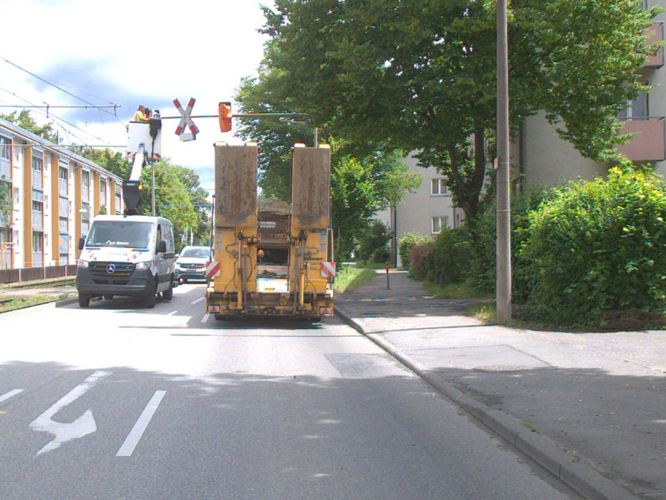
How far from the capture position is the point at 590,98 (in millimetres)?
22794

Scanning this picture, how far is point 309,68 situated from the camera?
2467 cm

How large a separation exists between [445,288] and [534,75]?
6.64 m

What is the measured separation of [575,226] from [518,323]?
77.2 inches

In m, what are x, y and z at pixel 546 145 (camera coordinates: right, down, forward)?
(6.44, -3.01, 27.10)

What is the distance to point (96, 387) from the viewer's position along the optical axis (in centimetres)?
975

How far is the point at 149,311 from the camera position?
21.1 metres

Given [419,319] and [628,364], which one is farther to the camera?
[419,319]

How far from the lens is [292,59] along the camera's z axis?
2432 centimetres

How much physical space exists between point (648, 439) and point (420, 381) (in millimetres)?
4074

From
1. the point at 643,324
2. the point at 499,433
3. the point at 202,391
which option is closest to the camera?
the point at 499,433

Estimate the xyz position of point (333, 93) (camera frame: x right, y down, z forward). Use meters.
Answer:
(0.00, -4.40, 26.06)

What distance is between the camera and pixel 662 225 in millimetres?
15693

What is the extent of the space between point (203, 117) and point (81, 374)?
21.1 m

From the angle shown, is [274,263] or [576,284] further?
[274,263]

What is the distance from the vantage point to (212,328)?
17140 millimetres

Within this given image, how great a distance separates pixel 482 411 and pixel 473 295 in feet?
52.4

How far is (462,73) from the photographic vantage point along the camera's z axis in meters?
25.2

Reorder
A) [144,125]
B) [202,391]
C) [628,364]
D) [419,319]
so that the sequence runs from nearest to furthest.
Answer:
[202,391] < [628,364] < [419,319] < [144,125]

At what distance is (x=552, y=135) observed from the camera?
27.1 m

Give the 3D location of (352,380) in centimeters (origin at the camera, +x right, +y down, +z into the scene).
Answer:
(23, 148, 1057)

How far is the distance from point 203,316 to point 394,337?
20.4ft
